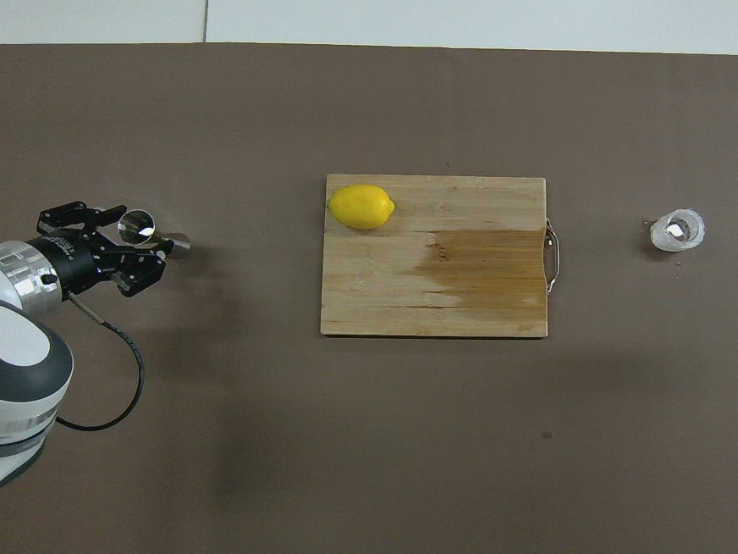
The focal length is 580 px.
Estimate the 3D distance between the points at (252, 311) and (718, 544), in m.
0.757
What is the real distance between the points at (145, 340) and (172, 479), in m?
0.203
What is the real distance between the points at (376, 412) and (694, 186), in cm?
59.5
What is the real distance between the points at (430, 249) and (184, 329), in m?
0.383
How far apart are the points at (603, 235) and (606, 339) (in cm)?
15.9
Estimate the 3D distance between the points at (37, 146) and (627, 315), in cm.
94.5
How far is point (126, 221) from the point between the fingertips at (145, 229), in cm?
2.5
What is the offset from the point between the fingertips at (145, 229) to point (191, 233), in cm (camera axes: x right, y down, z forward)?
1.9, -0.1, 9.9
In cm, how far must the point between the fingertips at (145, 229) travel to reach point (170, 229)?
10.1
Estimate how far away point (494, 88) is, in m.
0.926
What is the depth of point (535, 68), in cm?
93.0
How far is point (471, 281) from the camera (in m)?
0.862
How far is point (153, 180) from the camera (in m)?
0.892
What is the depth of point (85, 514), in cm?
82.0
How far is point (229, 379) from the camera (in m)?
0.856
